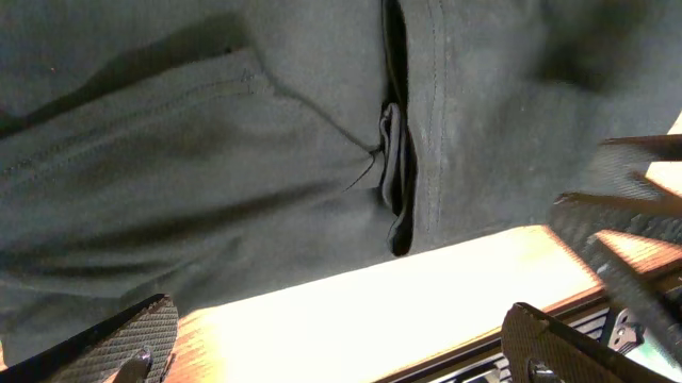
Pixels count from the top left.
Q1. Seen from the camera, which is farther off, point (451, 39) or point (481, 305)?
A1. point (481, 305)

Q2. Distance, point (53, 42) to point (501, 171) (inches)?
A2. 9.1 inches

Q3. Compare point (501, 171) with point (385, 117): which one is closer to the camera?
A3. point (385, 117)

Q4. Is it more than 10 inches from the camera to point (348, 81)? Answer yes or no.
A4. no

Q5. What depth would a depth sensor at the camera report for point (350, 76) (inches)?
A5. 6.5 inches

Q6. Please report the distance between the lens and point (53, 42). Measure in inches.
A6. 5.3 inches

